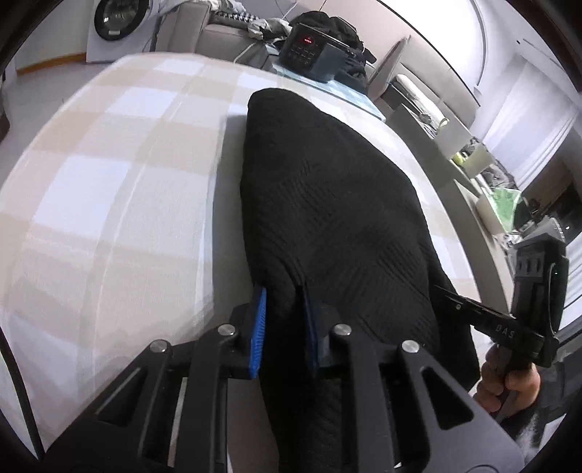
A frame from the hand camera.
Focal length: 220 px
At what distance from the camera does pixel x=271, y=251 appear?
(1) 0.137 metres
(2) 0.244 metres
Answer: (1) 0.137 metres
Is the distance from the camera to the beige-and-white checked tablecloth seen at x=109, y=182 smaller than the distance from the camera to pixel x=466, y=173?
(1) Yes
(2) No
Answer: (1) Yes
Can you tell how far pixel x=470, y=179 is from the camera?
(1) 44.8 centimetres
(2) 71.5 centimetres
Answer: (2) 71.5 centimetres
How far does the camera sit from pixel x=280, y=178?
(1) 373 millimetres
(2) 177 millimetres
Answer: (2) 177 millimetres
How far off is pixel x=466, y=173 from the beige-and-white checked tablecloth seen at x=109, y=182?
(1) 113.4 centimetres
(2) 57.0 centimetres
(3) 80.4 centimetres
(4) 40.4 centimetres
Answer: (1) 113.4 centimetres
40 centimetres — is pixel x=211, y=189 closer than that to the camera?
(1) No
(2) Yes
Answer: (2) Yes
